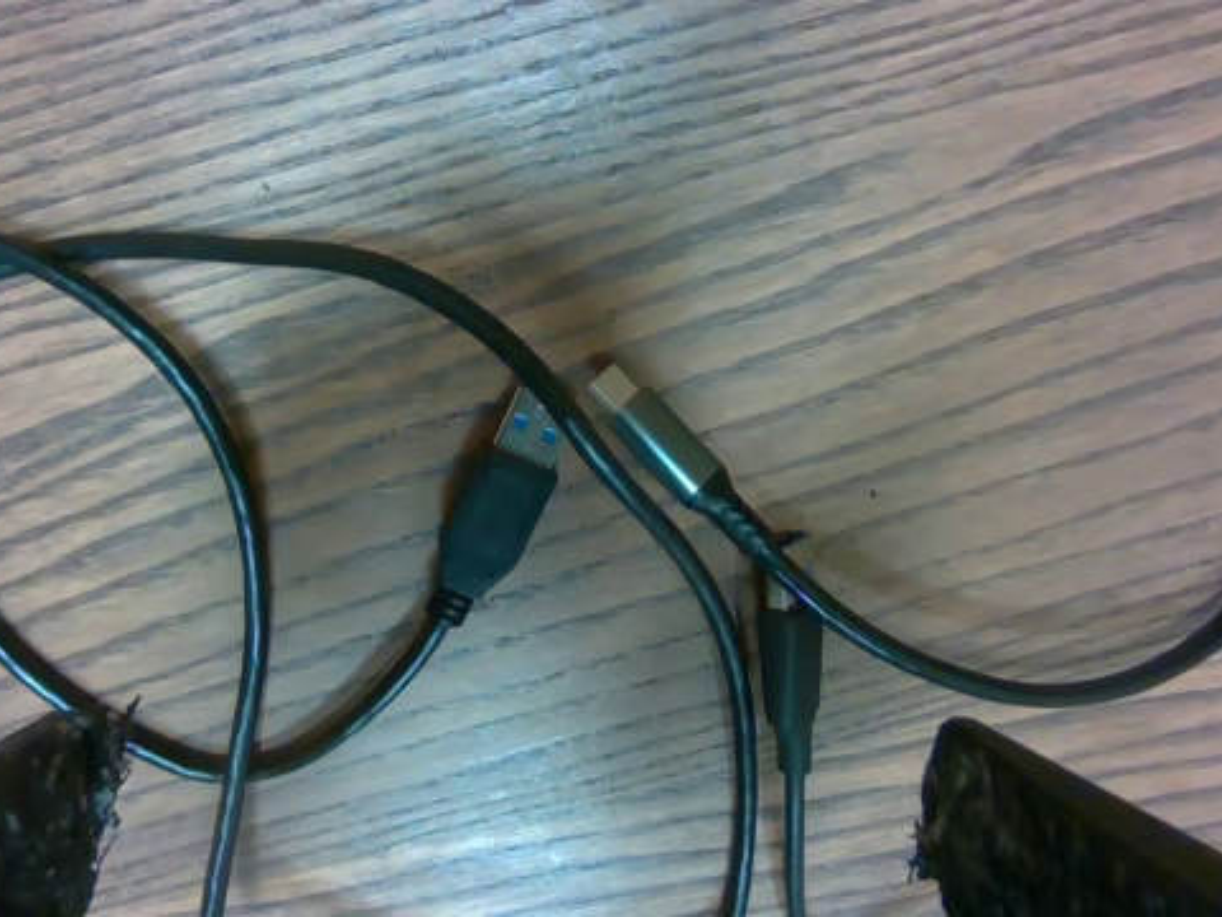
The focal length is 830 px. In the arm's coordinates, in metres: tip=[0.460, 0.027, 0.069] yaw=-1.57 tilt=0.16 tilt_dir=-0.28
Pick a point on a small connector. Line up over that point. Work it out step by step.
Small connector: at (510, 487)
Where the gripper would land: (513, 550)
Offset right in the image ≈ -0.001 m
Offset up in the image ≈ 0.012 m
Image right, in the arm's axes = (cos(yaw), sin(yaw)) = (cos(-1.57), sin(-1.57)) = (0.001, -1.000)
Image up, in the arm's axes = (-sin(yaw), cos(yaw)) = (1.000, 0.001)
Move = offset right · image right + offset up · image up = -0.001 · (0.001, -1.000) + 0.012 · (1.000, 0.001) = (0.012, 0.001) m
New position = tip + move = (0.460, 0.027) + (0.012, 0.001) = (0.472, 0.028) m
Distance to move = √(0.012² + 0.001²) = 0.012 m
Lined up before moving (within 0.02 m)? 0.012 < 0.02, so yes
